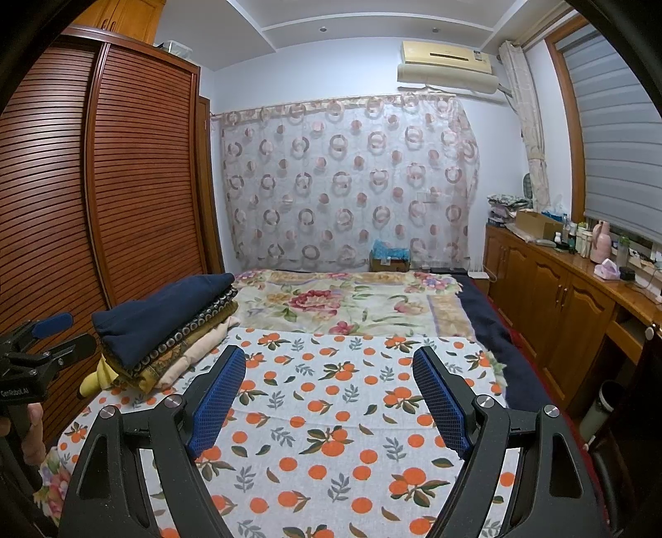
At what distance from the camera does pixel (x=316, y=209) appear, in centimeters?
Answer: 205.4
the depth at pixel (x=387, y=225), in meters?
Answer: 2.016
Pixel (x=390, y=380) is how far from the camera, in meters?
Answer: 0.362
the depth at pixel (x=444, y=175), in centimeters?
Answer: 175.2
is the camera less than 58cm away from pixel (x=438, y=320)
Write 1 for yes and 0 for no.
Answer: 0
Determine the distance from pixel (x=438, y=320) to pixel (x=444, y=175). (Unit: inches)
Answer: 52.4
